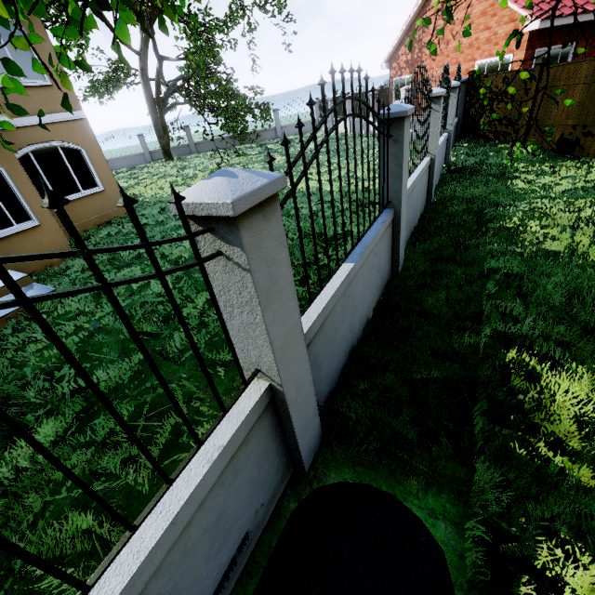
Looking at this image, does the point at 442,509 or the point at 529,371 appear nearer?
the point at 442,509

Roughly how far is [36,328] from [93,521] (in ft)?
12.6

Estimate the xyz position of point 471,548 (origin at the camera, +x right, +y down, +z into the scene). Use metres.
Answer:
(1.18, 1.70, 2.01)

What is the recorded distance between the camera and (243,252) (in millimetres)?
1521

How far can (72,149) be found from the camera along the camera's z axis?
31.0 ft

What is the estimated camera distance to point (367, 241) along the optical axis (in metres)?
3.82

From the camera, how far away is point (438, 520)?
7.55ft

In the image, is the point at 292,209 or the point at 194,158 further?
the point at 194,158

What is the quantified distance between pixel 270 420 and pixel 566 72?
500 inches

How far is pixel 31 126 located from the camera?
847cm

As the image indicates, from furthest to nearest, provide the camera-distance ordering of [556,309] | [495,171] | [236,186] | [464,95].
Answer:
[464,95]
[495,171]
[556,309]
[236,186]

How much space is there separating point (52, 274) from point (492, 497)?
8863 mm

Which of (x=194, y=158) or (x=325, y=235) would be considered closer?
(x=325, y=235)

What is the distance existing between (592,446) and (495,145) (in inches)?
482

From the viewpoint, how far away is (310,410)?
2.61 meters

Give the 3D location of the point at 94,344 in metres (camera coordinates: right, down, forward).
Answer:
(-3.24, 0.75, 4.75)

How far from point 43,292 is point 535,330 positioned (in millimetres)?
8436

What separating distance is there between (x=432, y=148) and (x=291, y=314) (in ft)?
23.3

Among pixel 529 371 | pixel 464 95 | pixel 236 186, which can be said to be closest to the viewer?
pixel 236 186

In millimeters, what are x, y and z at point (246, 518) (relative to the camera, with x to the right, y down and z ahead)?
(-369, 1608, 2166)

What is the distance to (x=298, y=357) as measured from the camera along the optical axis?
2.24 metres

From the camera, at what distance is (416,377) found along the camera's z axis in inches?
133

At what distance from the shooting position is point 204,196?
141 cm
